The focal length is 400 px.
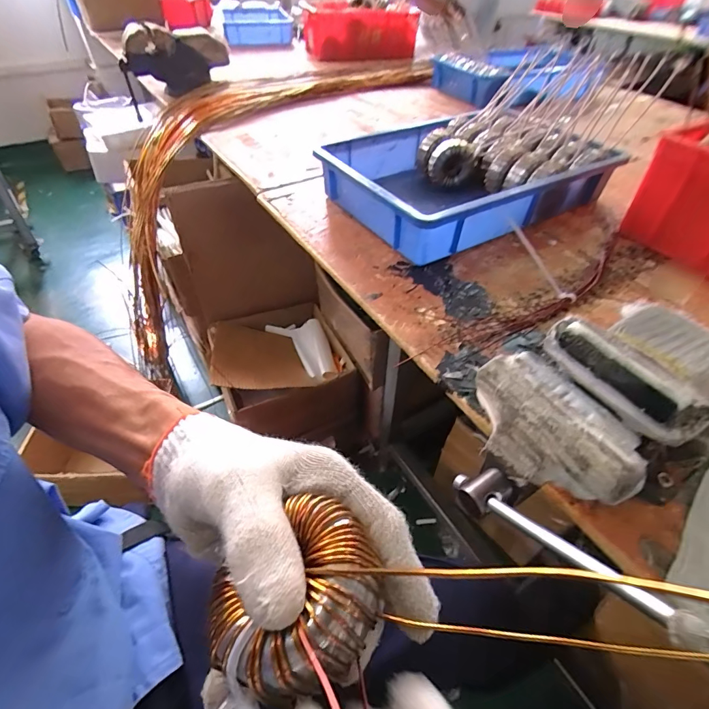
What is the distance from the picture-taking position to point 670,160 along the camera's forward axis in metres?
0.497

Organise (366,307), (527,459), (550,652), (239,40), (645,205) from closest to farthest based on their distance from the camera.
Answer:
1. (527,459)
2. (366,307)
3. (645,205)
4. (550,652)
5. (239,40)

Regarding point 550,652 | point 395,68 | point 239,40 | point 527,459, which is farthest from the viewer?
point 239,40

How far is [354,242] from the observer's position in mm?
596

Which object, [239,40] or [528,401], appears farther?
[239,40]

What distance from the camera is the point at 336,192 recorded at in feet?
2.119

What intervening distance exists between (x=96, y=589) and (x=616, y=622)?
2.623 feet

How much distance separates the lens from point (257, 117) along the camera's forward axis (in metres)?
1.010

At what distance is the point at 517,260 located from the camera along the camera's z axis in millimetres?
551

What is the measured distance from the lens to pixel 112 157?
154.3 cm

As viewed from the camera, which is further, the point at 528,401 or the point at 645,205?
the point at 645,205

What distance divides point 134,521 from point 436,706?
0.395 metres

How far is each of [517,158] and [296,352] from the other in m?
0.696

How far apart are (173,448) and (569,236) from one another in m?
0.608

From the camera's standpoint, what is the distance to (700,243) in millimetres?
522

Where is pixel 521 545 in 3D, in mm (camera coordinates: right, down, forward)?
(385, 439, 915)

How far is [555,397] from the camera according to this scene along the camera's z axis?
0.243 m

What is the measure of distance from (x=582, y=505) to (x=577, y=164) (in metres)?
0.511

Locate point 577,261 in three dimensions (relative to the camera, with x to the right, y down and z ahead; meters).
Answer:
(0.311, -0.130, 0.554)

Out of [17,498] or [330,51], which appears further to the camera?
[330,51]

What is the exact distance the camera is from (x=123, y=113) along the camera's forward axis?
1950 millimetres

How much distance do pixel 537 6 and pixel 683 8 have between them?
661 mm

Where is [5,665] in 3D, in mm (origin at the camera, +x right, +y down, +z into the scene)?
(-211, 188, 241)
